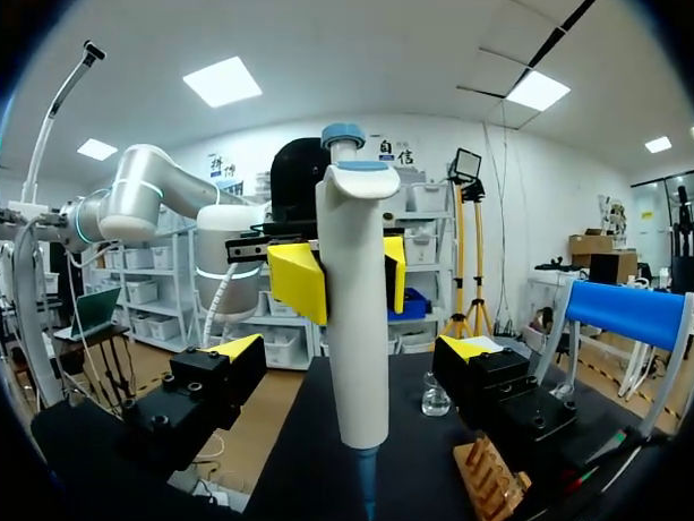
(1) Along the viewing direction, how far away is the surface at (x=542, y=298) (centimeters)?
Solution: about 214.3 cm
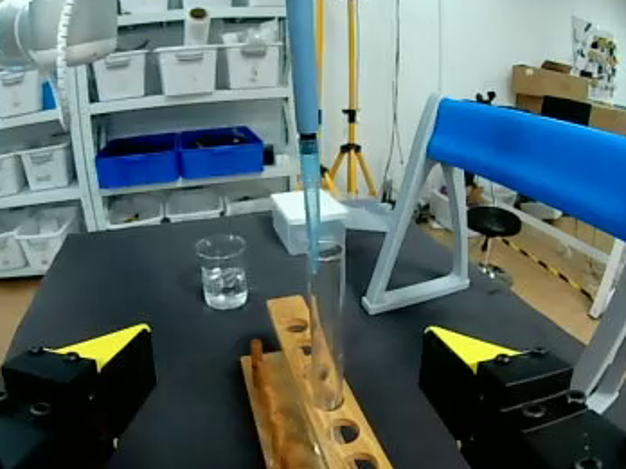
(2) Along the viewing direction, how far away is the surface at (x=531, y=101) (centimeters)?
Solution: about 278.3 cm
